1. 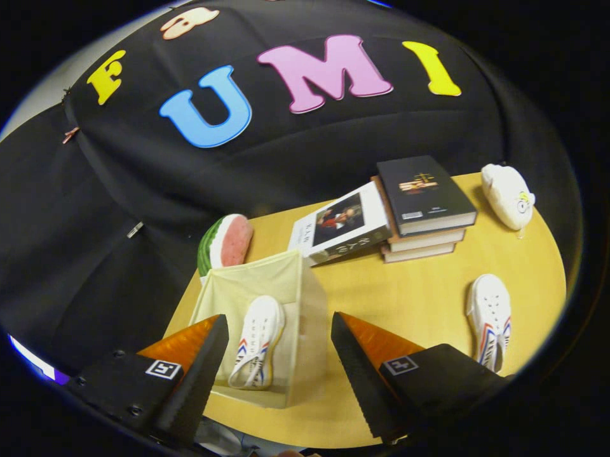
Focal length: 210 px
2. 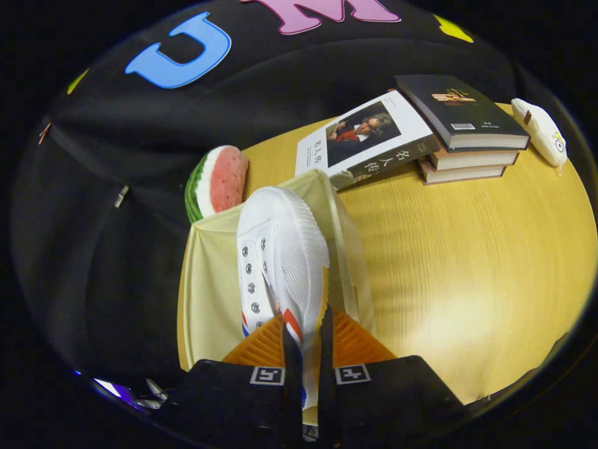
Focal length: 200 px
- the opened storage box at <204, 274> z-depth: 0.251 metres
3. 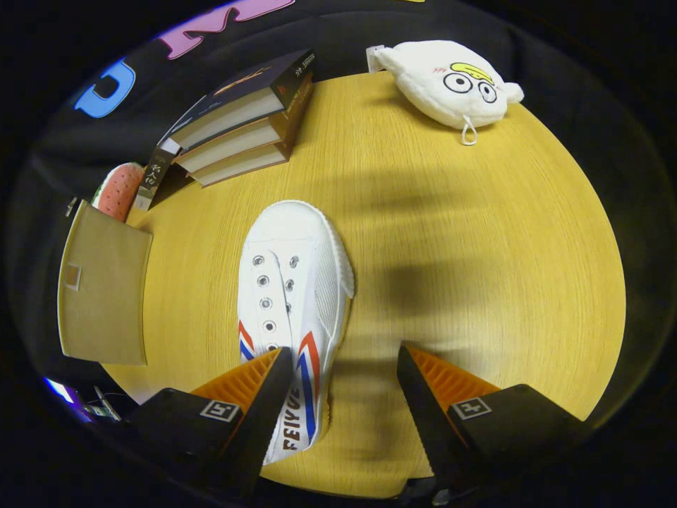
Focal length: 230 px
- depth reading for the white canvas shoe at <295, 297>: 0.153 metres
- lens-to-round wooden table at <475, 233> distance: 0.172 metres
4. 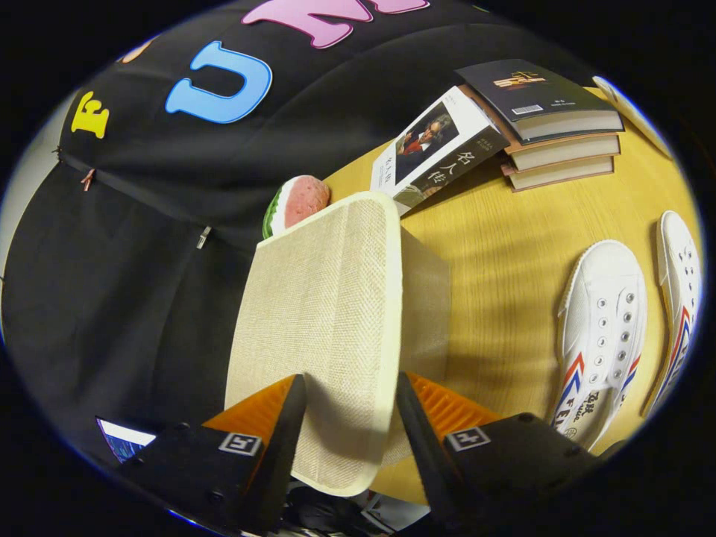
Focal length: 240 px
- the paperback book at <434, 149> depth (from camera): 0.279 metres
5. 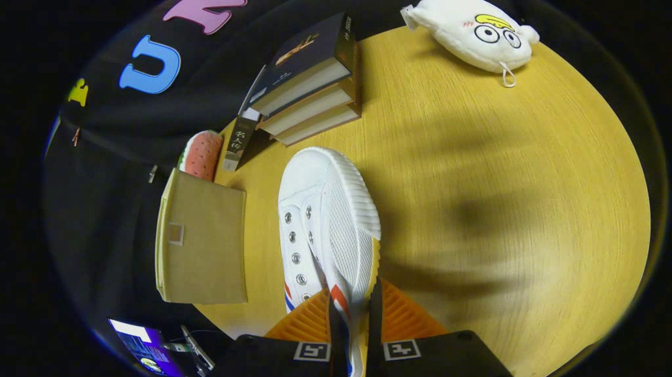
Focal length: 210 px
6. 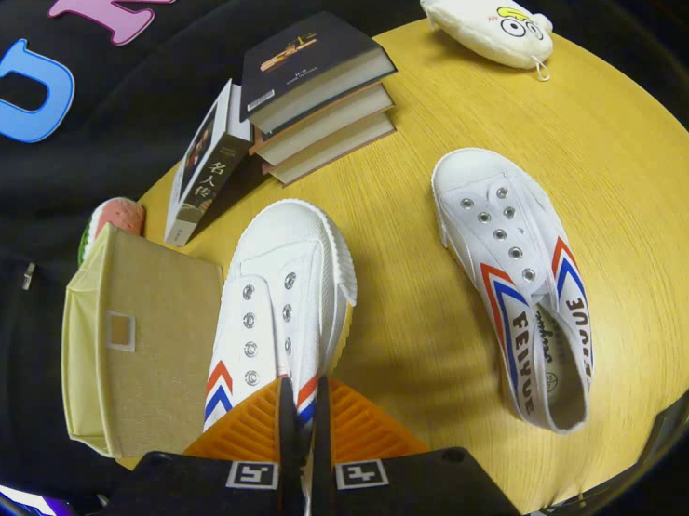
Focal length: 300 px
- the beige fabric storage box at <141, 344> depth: 0.230 metres
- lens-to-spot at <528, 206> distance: 0.185 metres
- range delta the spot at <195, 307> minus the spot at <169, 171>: -0.342 metres
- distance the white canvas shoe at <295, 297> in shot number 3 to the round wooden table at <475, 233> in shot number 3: 0.157 metres
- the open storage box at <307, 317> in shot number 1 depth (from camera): 0.267 metres
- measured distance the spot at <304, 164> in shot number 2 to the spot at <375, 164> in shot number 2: 0.163 metres
